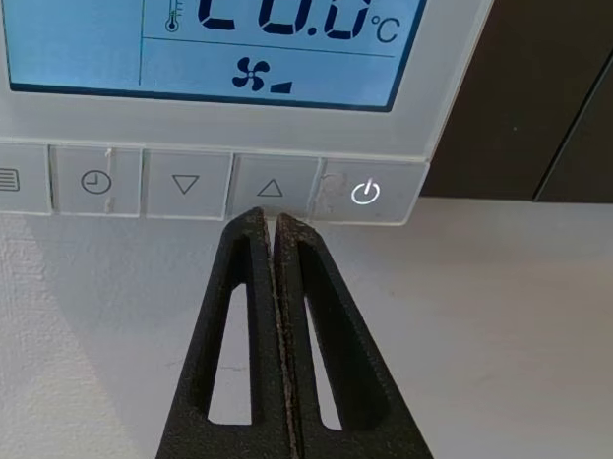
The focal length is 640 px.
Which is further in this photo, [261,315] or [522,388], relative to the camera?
[522,388]

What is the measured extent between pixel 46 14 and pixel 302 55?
4.0 cm

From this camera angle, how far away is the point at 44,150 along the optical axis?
0.335 feet

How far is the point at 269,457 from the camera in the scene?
0.260 feet

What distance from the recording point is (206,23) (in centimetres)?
9.5

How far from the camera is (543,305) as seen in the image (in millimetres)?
182

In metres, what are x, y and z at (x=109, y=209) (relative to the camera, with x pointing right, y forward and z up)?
(-0.036, 0.113, 0.004)

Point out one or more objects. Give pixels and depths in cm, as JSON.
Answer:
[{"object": "lit power button", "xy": [366, 193], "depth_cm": 12.1}]

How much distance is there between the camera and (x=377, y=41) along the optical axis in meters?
0.106

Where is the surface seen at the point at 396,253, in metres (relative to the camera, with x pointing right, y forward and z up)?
(0.021, 0.156, -0.006)

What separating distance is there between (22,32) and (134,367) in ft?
0.320

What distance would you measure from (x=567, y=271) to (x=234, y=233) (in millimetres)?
101

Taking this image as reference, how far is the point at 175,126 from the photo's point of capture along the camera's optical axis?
0.344 ft

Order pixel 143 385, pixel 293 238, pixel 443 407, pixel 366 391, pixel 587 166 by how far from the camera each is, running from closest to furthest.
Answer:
pixel 366 391, pixel 293 238, pixel 587 166, pixel 143 385, pixel 443 407

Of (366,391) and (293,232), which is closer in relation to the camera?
(366,391)

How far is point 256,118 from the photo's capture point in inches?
4.22

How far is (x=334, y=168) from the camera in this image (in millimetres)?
116
